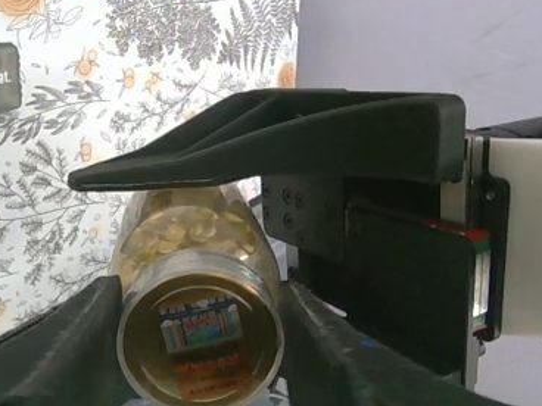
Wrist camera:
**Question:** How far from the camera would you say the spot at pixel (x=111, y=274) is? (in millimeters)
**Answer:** 153

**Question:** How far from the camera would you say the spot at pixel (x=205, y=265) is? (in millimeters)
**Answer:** 133

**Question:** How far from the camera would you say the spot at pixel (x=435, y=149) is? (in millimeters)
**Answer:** 150

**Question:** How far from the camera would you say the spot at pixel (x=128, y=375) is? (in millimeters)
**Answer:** 136

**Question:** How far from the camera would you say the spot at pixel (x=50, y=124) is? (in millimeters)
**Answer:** 388

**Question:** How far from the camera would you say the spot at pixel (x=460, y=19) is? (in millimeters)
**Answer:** 621

